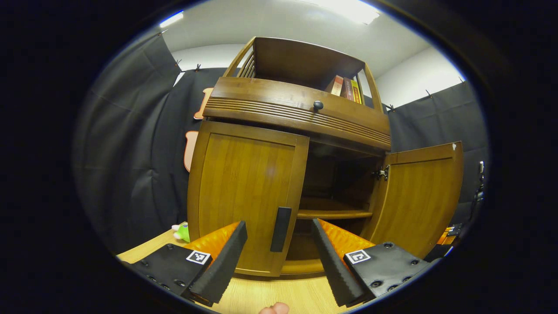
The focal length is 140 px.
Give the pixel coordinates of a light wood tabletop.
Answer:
(270, 296)

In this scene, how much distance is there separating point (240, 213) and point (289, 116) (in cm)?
28.7

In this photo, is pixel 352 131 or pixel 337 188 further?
pixel 337 188

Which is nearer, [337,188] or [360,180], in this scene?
[360,180]

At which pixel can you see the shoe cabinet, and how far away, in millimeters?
(301, 114), 323 millimeters

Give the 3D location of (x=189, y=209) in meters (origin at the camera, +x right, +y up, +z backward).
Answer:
(-0.223, -0.144, -0.278)

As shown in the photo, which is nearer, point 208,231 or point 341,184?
point 208,231

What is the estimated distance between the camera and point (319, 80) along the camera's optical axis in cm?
73.1

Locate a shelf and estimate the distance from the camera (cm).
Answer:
(333,213), 34.5 cm

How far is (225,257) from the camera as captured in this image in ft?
0.24

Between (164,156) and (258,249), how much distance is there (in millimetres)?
908

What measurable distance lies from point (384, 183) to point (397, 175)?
0.180ft

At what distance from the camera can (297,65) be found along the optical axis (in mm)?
628

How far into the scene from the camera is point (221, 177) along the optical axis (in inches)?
11.86

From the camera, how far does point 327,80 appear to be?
28.04 inches

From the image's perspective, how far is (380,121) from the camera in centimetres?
34.1

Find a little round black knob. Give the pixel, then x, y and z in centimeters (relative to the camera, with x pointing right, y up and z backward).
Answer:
(318, 105), at (10.0, 15.0, -31.2)

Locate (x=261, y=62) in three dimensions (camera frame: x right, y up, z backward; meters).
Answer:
(-0.098, 0.642, -0.632)

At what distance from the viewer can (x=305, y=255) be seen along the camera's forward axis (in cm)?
46.1

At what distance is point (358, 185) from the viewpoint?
1.491 feet

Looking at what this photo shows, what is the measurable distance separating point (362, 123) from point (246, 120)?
31.7 cm

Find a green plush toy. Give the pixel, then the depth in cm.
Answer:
(182,232), 45.2 cm
